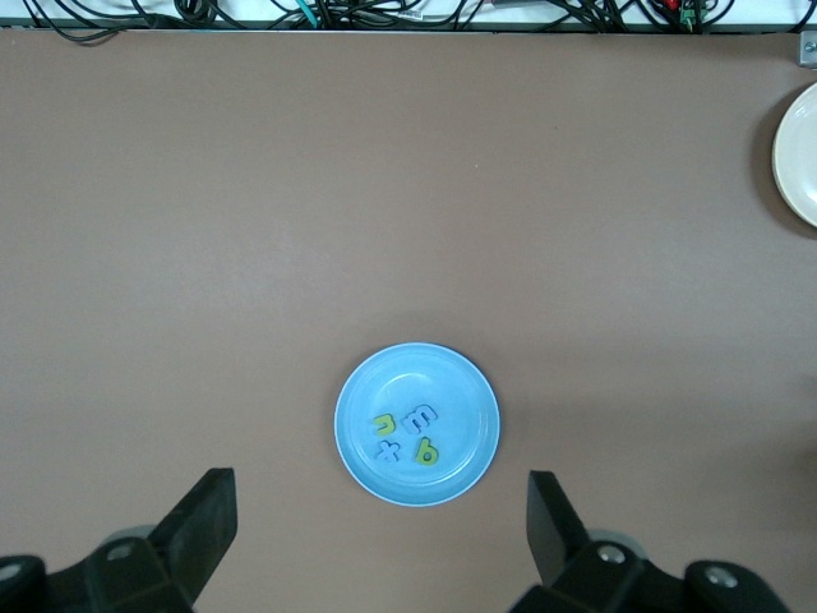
Q1. The blue plate at 462,383 doesn't move. Which way, right or left, does the cream-white plate at 798,153 need to travel in the image to reach it?
A1. left

Q2. Is the blue plate at 462,383 under 10cm across? True or false?
A2. false

